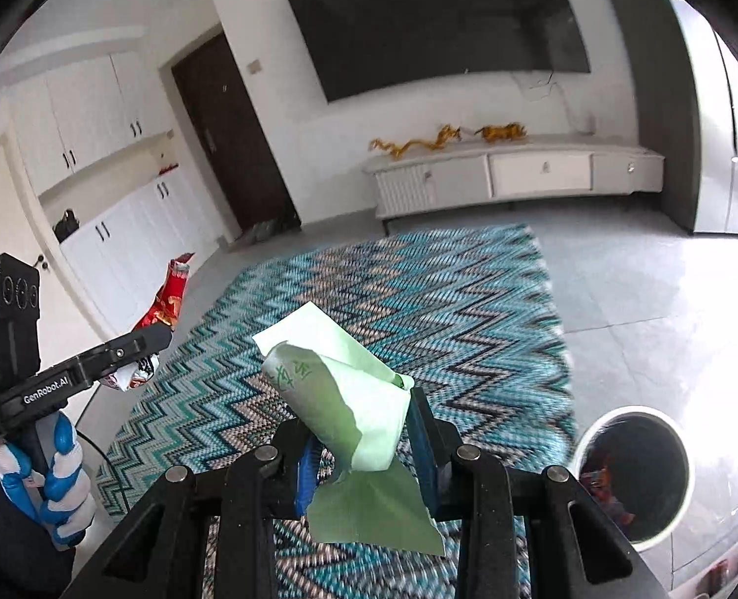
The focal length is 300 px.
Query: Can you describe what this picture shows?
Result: A gripper holds a piece of light green paper in a living room with a patterned rug, a wall-mounted TV, white cabinets and a bin, while a gloved hand at the left holds another gripper with a red wrapper.
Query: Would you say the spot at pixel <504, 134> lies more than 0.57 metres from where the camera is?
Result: yes
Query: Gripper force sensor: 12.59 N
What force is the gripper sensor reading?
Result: 12.59 N
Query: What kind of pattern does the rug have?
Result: A zigzag pattern
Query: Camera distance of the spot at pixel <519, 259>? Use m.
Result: 0.39 metres
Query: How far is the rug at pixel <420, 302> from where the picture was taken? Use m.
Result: 0.38 metres
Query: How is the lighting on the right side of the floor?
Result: It is very bright there, with a strong glare on the shiny tiles.
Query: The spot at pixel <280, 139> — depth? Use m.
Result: 1.69 metres
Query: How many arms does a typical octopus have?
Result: Eight arms
